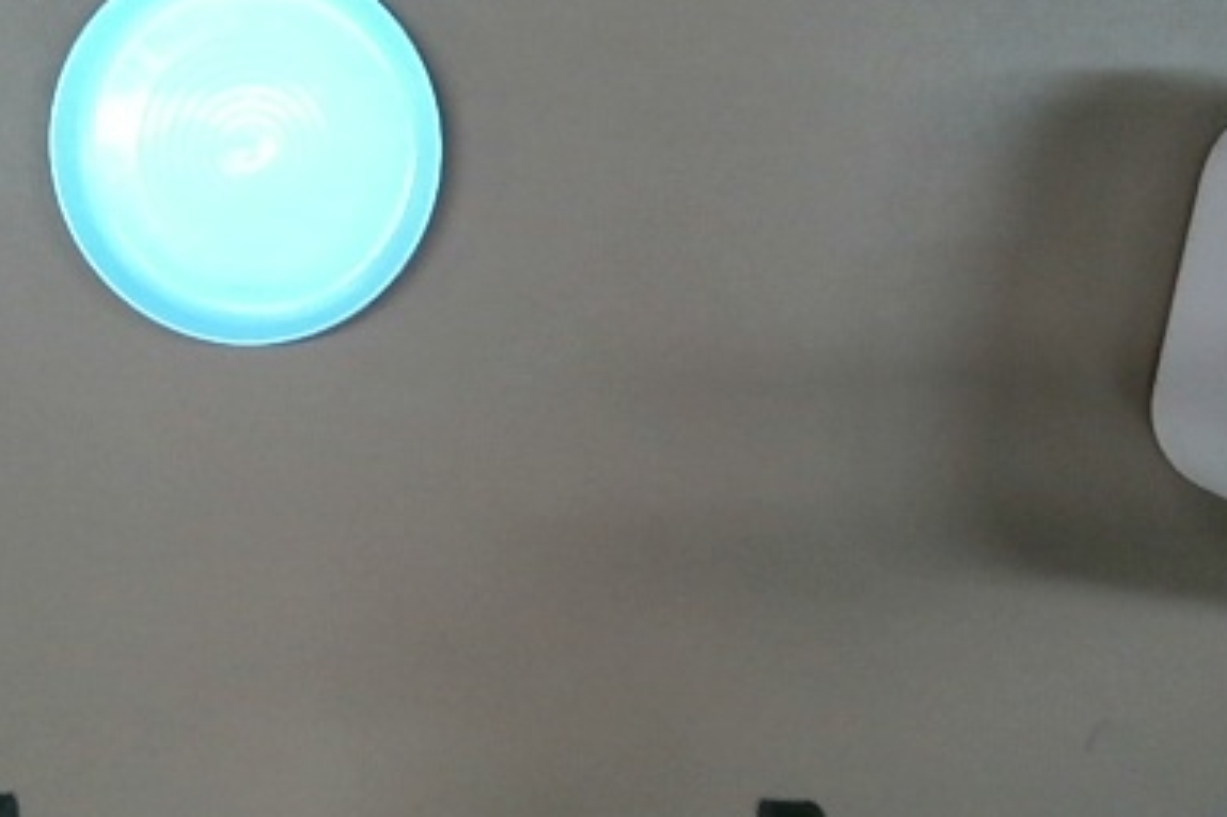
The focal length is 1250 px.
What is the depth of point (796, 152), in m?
0.605
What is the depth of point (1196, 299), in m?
0.581
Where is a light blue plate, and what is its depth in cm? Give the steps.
Location: (245, 116)
Edge pixels: (52, 145), (440, 145)
Span in pixels = 440 - 52 = 388 px
True span ≈ 18.5 cm
Distance = focal length * true span / span in pixels = 1250 * 18.5 / 388 = 59.6 cm
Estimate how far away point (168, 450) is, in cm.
62.5
